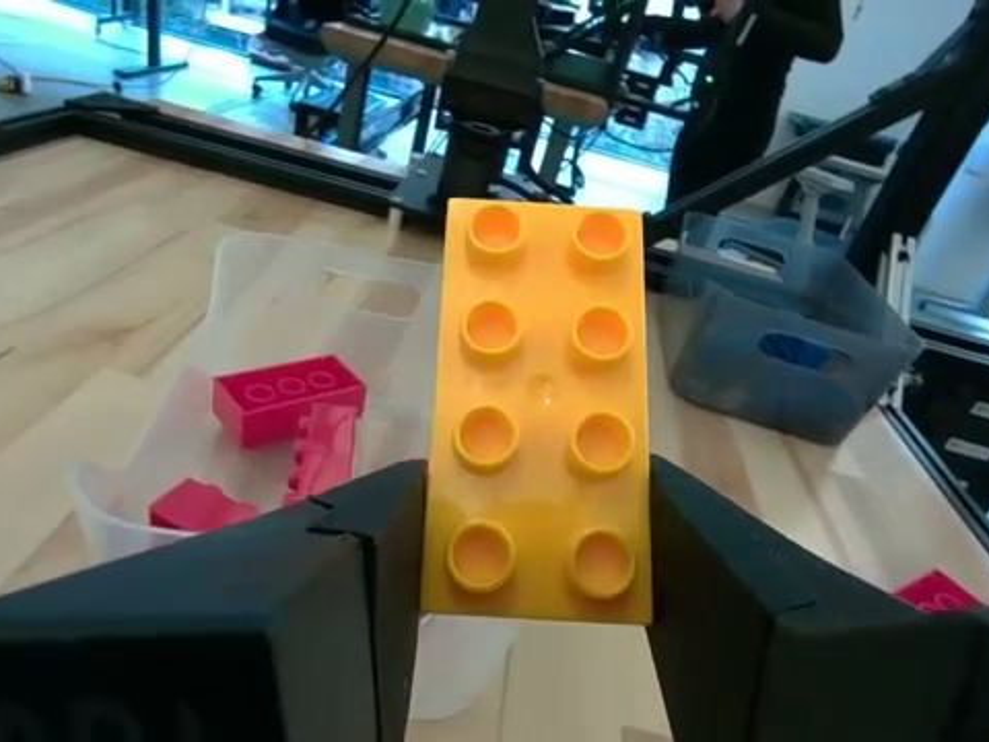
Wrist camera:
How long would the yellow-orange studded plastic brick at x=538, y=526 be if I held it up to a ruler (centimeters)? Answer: Around 6.3 centimeters
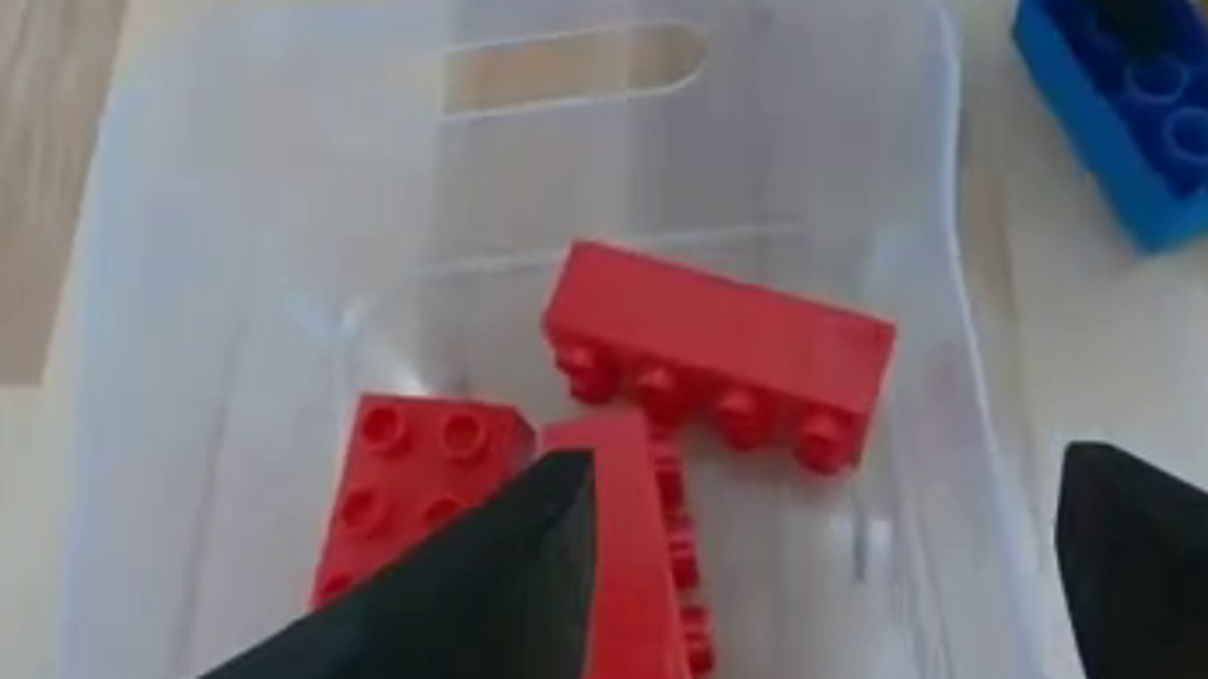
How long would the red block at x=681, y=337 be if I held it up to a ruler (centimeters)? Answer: Around 6.3 centimeters
